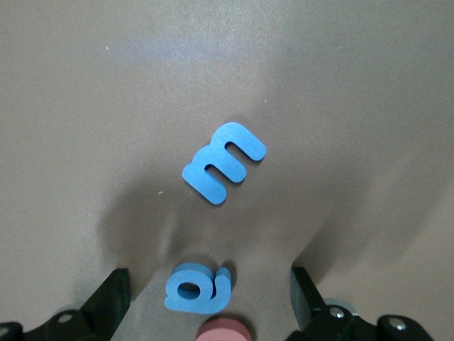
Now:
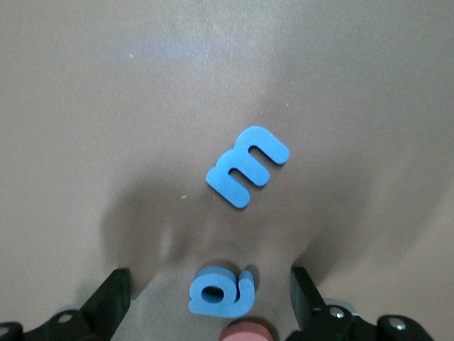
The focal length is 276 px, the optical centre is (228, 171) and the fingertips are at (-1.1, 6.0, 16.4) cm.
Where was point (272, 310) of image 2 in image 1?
[250, 306]
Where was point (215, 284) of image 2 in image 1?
[191, 280]
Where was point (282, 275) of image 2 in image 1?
[260, 272]
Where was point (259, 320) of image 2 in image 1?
[237, 317]
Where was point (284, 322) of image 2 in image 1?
[262, 319]
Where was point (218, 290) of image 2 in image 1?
[195, 287]
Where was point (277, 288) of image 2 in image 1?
[254, 285]
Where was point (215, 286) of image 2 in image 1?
[191, 283]
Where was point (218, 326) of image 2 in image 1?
[196, 322]
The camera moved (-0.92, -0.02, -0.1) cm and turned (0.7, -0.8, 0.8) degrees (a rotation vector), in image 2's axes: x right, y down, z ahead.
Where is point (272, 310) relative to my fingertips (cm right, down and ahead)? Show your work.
Same point in image 1: (250, 306)
Lens distortion: small
Without the rotation = (250, 306) rotated by (-0.7, 0.8, -0.8) degrees = (256, 310)
Disparity in x = 256 − 272 = -16 px
Pixels from centre = 256 − 228 = 28 px
Depth = (focal length × move right − pixels from centre × move ahead) / disparity = (276 × (-0.92) − 28 × (-0.1)) / (-16) = (-253.92 − (-2.8)) / (-16) = -251.12 / (-16) = 15.7 cm
Right of the camera = (x − centre x) × depth / focal length = (272 − 228) × 15.7 / 276 = 2.5 cm
Down from the camera = (y − centre y) × depth / focal length = (310 − 171) × 15.7 / 276 = 7.9 cm
Offset = (right, down, depth) − fingertips = (2.5, 7.9, 15.7) − (-1.1, 6.0, 16.4) = (3.6, 1.9, -0.7) cm
Between the fingers? no
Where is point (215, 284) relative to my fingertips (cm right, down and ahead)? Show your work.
Same point in image 1: (191, 280)
Lens distortion: small
Without the rotation = (191, 280) rotated by (-0.7, 0.8, -0.8) degrees = (196, 284)
Disparity in x = 196 − 215 = -19 px
Pixels from centre = 196 − 228 = -32 px
Depth = (focal length × move right − pixels from centre × move ahead) / disparity = (276 × (-0.92) − (-32) × (-0.1)) / (-19) = (-253.92 − 3.2) / (-19) = -257.12 / (-19) = 13.5 cm
Right of the camera = (x − centre x) × depth / focal length = (215 − 228) × 13.5 / 276 = -0.6 cm
Down from the camera = (y − centre y) × depth / focal length = (284 − 171) × 13.5 / 276 = 5.5 cm
Offset = (right, down, depth) − fingertips = (-0.6, 5.5, 13.5) − (-1.1, 6.0, 16.4) = (0.5, -0.5, -2.9) cm
Between the fingers? maybe
